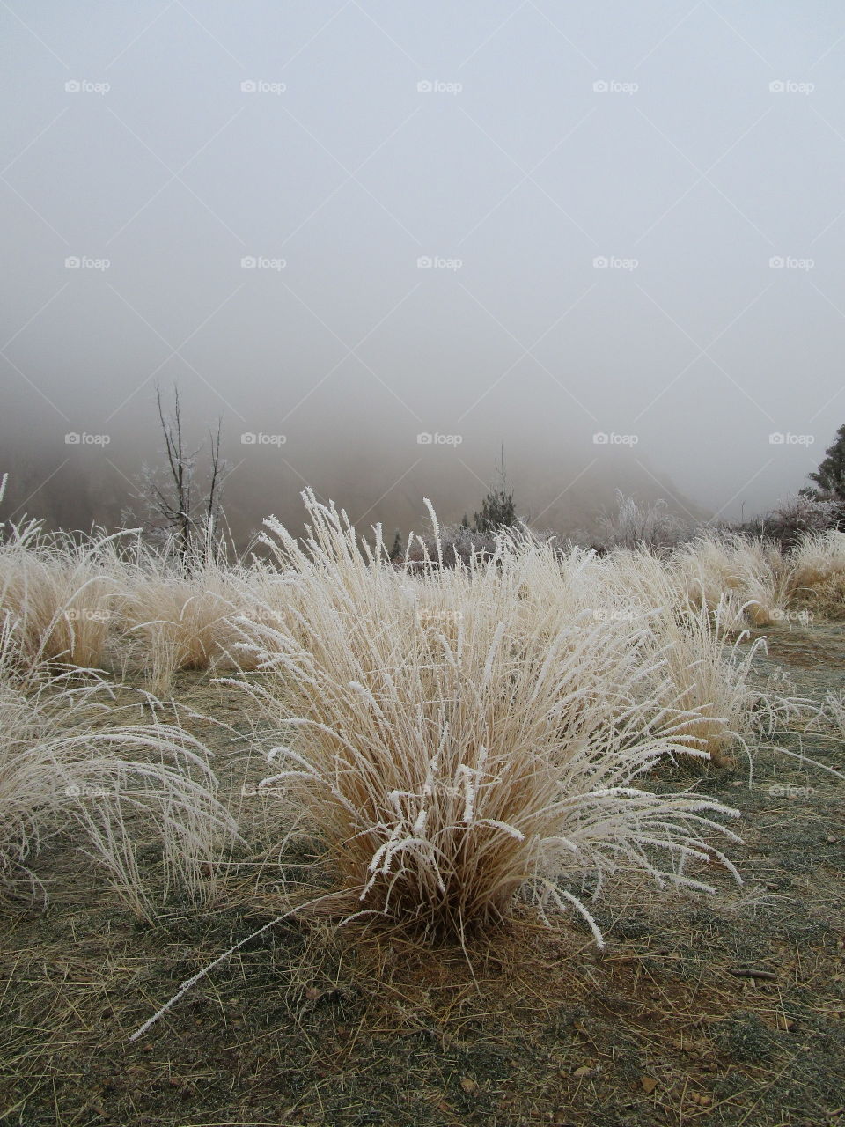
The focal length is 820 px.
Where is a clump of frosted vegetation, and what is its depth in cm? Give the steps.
Pixel: (470, 732)
Endpoints: (268, 543), (710, 888)
Apparent span = √((710 - 268)² + (888 - 543)²) = 561 px
True span ≈ 105.0 cm
Depth = focal length · true span / apparent span = 820 · 105.0 / 561 = 153.5 cm
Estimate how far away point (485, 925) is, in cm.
145.3
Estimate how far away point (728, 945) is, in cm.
146.1
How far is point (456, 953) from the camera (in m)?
1.41
